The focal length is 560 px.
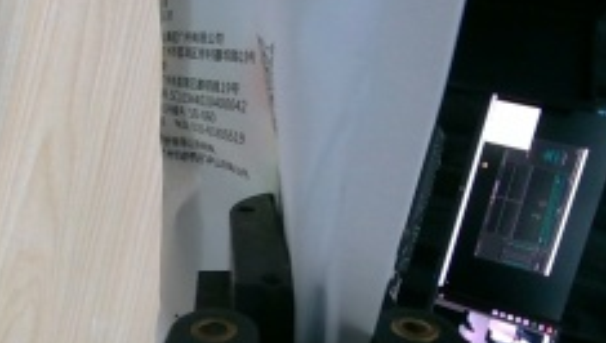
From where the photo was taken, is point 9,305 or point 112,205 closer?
point 9,305

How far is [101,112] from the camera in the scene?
0.996 ft

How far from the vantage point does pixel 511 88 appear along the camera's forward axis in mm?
1529

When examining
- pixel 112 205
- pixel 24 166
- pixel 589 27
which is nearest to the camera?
pixel 24 166

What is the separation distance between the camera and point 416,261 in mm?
1656

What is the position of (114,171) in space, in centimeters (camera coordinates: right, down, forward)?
(-11.4, 0.0, 33.0)

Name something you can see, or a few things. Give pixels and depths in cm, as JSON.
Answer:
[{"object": "lit screen", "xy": [524, 207], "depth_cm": 154.0}]

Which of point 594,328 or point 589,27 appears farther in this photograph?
point 594,328

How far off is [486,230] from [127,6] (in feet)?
4.640

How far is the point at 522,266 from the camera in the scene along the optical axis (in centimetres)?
156.4

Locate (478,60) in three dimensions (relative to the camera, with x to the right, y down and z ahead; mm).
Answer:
(458, -291, 1575)

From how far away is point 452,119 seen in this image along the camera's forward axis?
5.156 feet

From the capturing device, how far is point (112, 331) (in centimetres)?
37.2

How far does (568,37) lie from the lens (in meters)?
1.604

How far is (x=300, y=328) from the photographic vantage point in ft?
0.268

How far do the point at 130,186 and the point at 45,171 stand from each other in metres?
0.087

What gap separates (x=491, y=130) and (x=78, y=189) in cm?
137.3

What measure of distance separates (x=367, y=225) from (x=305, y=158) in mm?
13
